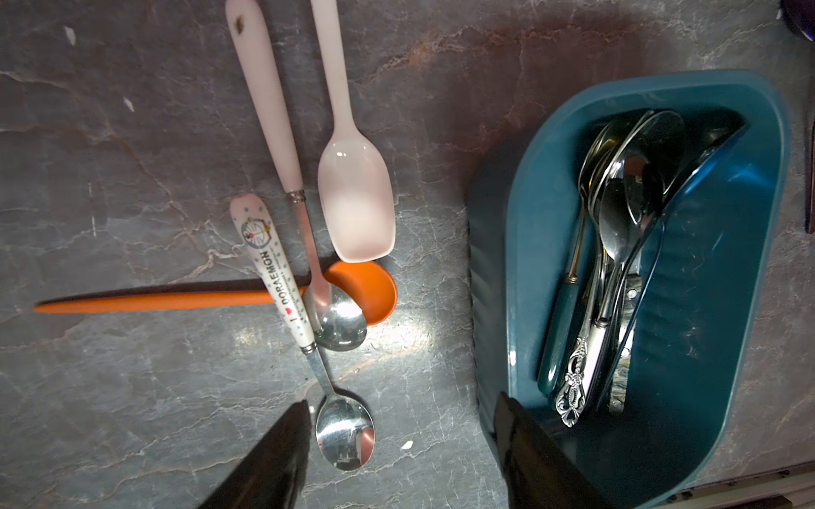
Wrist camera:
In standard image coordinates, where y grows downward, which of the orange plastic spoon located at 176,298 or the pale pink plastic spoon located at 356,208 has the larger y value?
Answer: the orange plastic spoon
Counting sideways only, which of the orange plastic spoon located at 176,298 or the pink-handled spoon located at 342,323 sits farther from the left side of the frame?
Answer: the pink-handled spoon
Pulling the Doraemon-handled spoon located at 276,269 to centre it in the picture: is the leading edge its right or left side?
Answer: right
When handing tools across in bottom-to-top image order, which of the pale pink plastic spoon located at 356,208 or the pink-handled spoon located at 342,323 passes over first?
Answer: the pink-handled spoon
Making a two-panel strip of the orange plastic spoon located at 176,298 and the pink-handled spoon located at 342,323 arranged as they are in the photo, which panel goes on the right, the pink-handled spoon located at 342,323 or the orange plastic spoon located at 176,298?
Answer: the pink-handled spoon
